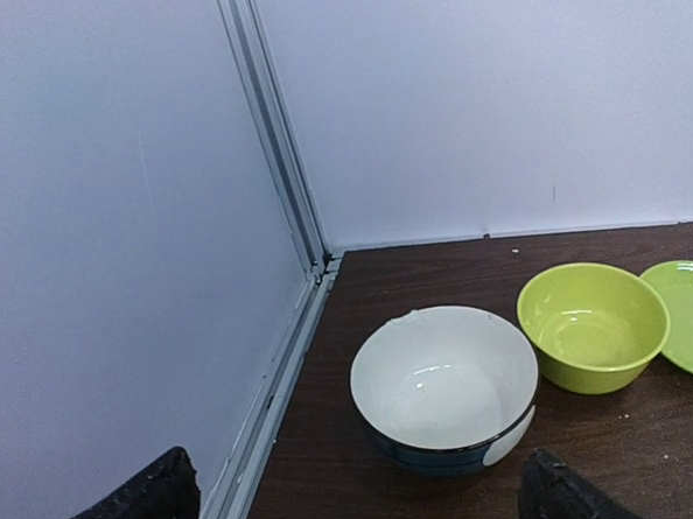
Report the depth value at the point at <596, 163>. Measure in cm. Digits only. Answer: 39.0
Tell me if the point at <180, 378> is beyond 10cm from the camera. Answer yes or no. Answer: yes
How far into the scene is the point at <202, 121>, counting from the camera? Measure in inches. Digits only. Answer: 13.1
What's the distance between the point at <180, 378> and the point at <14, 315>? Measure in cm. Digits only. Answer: 14.2
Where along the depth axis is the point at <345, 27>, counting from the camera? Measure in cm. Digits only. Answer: 37.9
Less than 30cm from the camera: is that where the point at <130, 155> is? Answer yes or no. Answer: yes
